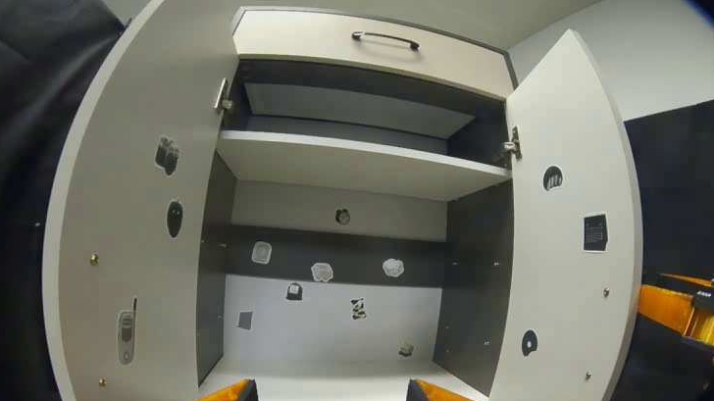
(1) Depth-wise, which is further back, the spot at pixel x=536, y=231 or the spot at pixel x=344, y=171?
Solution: spot at pixel x=344, y=171
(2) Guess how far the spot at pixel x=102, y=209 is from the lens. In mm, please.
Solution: 145
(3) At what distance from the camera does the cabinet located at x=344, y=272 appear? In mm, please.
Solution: 647
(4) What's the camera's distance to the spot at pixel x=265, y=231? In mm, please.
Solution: 638
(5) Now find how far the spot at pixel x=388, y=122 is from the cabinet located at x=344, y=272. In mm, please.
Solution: 389
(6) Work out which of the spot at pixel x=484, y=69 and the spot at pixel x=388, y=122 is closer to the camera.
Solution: spot at pixel x=484, y=69
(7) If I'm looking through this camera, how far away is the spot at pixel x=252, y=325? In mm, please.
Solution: 582
